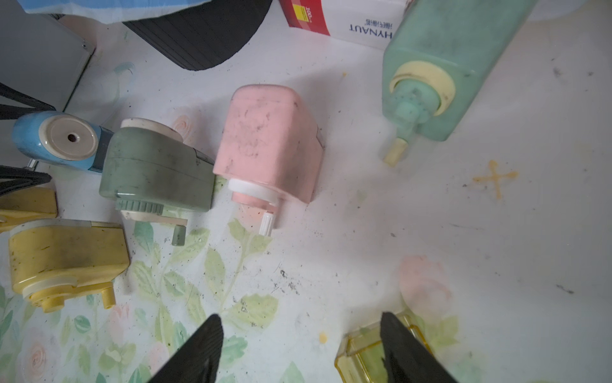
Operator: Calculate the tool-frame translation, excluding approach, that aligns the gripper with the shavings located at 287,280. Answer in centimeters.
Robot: left 1.4 cm, down 6.1 cm
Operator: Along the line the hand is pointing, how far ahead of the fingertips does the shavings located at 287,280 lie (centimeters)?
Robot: 8.3 cm
